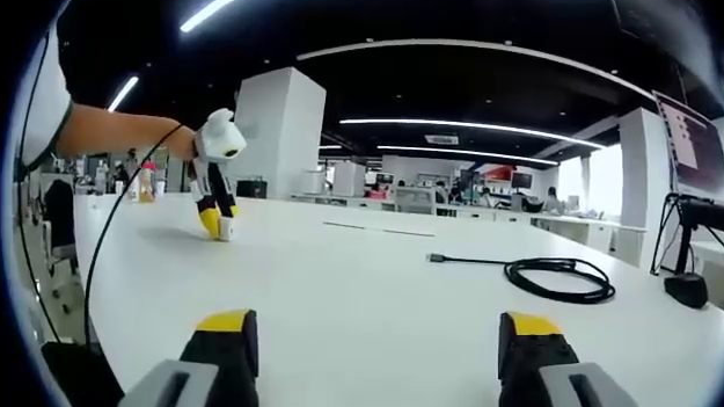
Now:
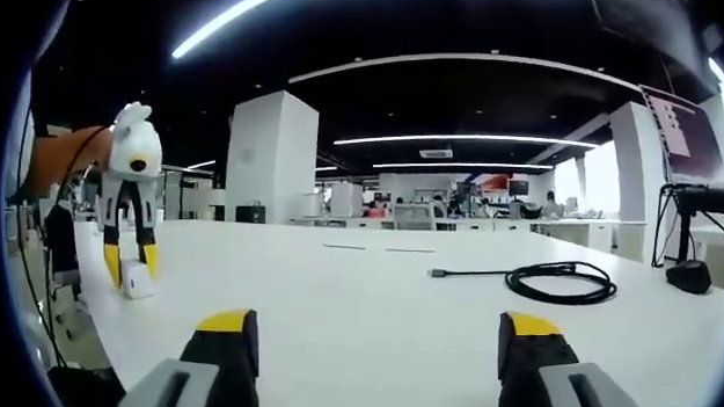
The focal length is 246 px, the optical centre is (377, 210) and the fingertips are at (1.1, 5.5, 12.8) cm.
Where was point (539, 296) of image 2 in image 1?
[538, 291]
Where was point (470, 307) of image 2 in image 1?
[469, 296]
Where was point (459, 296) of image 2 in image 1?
[458, 283]
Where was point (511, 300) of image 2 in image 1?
[509, 292]
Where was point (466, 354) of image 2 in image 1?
[460, 343]
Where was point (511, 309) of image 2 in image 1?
[510, 305]
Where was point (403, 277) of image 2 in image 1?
[402, 261]
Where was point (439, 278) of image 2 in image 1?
[438, 264]
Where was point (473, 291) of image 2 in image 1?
[471, 279]
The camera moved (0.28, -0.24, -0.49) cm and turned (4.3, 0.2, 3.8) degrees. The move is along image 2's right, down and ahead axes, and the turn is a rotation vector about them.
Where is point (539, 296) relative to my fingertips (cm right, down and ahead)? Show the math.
Match in image 1: (538, 291)
Lens distortion: too large to triangulate
Depth by eye ≈ 21.5 cm
Right of the camera ≈ 17.9 cm
Down from the camera ≈ 9.6 cm
Offset = (right, down, depth) − fingertips = (17.9, 9.6, 21.5) − (1.1, 5.5, 12.8) = (16.8, 4.1, 8.7) cm
Between the fingers? no
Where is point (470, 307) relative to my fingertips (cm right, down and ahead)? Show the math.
Match in image 1: (469, 296)
Lens distortion: too large to triangulate
Depth by eye ≈ 22.6 cm
Right of the camera ≈ 9.6 cm
Down from the camera ≈ 10.1 cm
Offset = (right, down, depth) − fingertips = (9.6, 10.1, 22.6) − (1.1, 5.5, 12.8) = (8.5, 4.6, 9.8) cm
Between the fingers? no
